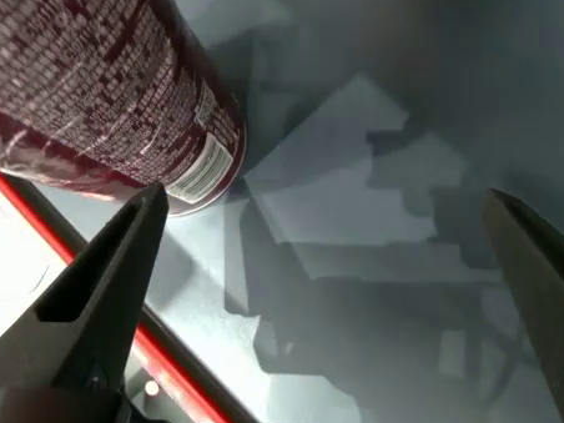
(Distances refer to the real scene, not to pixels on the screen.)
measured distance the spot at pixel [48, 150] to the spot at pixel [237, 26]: 5.8 in
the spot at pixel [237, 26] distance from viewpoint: 8.5 in
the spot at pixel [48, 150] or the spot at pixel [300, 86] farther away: The spot at pixel [300, 86]
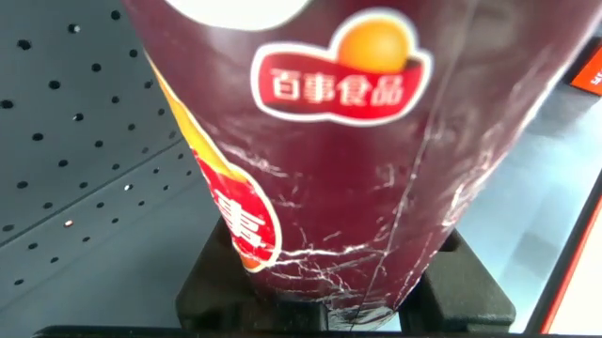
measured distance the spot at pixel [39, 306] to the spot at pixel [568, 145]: 21.5 in
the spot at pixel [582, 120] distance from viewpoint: 15.3 in
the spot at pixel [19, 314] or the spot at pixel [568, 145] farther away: The spot at pixel [568, 145]
